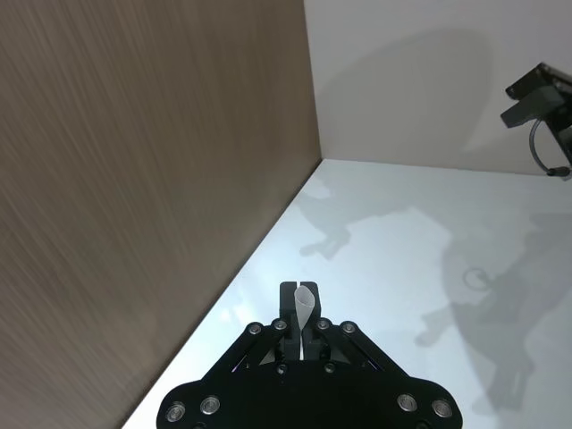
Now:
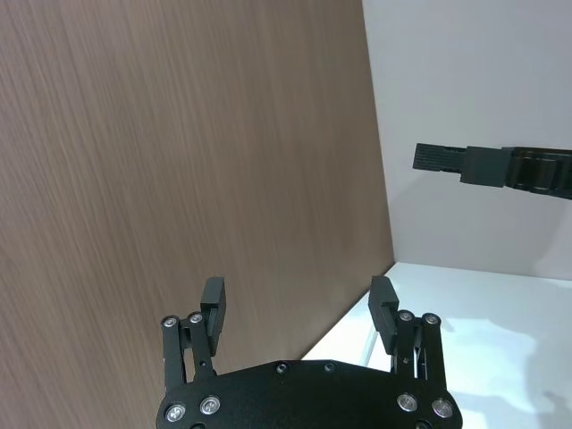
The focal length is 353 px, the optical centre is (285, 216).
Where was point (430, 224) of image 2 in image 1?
[358, 118]
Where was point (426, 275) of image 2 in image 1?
[354, 171]
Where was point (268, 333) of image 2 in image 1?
[199, 259]
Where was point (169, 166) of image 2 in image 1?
[27, 81]
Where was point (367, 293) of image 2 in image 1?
[297, 196]
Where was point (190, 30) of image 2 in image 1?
out of view
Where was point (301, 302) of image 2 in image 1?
[231, 219]
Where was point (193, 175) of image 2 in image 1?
[70, 90]
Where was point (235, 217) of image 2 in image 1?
[141, 139]
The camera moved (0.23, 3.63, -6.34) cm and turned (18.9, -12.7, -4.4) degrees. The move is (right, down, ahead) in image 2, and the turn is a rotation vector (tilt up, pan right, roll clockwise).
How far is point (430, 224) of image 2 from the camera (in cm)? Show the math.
Match in image 1: (358, 118)
Lens distortion: small
With the camera's turn undone = (358, 118) rotated by (-18.9, 12.7, 4.4) degrees = (445, 244)
Disparity in y = 244 − 224 = 20 px
Pixels from centre = 244 − 216 = 28 px
Depth = (focal length × move down − pixels from centre × move ahead) / disparity = (353 × 3.63 − 28 × (-6.34)) / 20 = (1281.39 − (-177.52)) / 20 = 1458.91 / 20 = 72.9 cm
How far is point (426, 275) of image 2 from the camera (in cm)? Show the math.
Match in image 1: (354, 171)
Lens distortion: small
With the camera's turn undone = (354, 171) rotated by (-18.9, 12.7, 4.4) degrees = (442, 299)
Disparity in y = 299 − 275 = 24 px
Pixels from centre = 299 − 216 = 83 px
Depth = (focal length × move down − pixels from centre × move ahead) / disparity = (353 × 3.63 − 83 × (-6.34)) / 24 = (1281.39 − (-526.22)) / 24 = 1807.61 / 24 = 75.3 cm
